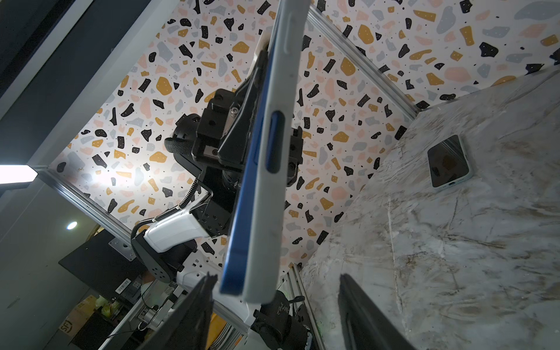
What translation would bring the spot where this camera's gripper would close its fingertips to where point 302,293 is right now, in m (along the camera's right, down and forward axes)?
(0.082, 0.297, 0.508)

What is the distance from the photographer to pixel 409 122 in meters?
0.78

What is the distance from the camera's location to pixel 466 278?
0.952 feet

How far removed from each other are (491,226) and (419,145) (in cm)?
34.1

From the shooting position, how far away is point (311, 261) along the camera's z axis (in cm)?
68.4

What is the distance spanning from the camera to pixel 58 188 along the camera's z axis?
26.95 inches

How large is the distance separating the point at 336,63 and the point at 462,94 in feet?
1.34

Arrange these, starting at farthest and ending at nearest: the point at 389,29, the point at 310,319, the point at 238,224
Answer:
the point at 389,29 > the point at 310,319 > the point at 238,224

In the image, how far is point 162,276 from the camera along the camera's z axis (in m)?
0.41

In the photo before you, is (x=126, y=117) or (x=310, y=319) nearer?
(x=310, y=319)

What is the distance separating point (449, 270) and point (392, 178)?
32.3 cm

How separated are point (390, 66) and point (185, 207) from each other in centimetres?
78.4

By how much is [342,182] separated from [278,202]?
2.503 feet

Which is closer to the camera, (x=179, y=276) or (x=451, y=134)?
(x=179, y=276)

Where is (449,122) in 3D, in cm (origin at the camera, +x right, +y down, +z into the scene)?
(48.4, -13.1, 54.6)

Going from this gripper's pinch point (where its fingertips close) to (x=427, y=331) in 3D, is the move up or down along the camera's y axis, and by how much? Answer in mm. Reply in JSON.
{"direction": "down", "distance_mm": 168}

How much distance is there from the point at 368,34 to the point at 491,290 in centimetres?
70.8

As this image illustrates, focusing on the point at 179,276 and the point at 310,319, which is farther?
the point at 310,319

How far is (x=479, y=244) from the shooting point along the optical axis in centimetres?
30.4

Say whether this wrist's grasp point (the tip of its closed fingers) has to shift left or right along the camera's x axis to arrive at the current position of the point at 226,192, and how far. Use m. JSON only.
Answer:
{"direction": "left", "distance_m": 0.069}

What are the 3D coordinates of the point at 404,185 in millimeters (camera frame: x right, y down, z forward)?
(351, 34, 536)

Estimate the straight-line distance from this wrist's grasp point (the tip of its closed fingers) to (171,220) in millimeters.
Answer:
307

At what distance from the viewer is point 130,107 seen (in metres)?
0.74

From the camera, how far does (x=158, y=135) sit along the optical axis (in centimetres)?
74.5

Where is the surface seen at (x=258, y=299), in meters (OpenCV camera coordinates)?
(-0.005, 0.037, 0.060)

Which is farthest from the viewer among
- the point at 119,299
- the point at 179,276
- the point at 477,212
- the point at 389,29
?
the point at 119,299

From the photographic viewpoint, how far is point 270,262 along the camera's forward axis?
61mm
